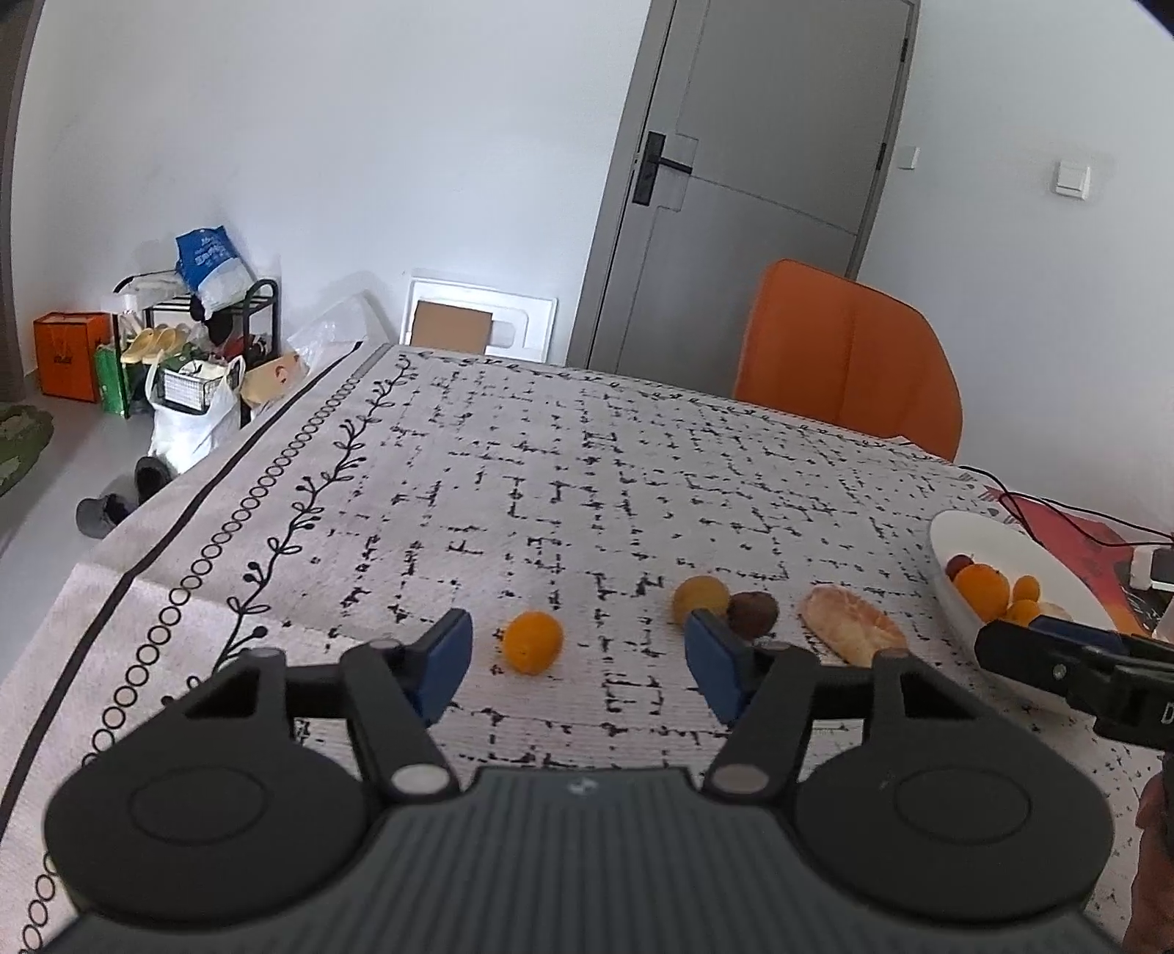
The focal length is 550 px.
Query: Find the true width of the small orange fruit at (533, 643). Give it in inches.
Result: 1.0 in
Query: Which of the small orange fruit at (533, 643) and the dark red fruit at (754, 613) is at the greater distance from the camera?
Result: the dark red fruit
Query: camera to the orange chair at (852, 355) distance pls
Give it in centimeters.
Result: 79.8 cm
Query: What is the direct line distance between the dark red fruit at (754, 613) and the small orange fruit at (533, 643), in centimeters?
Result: 10.7 cm
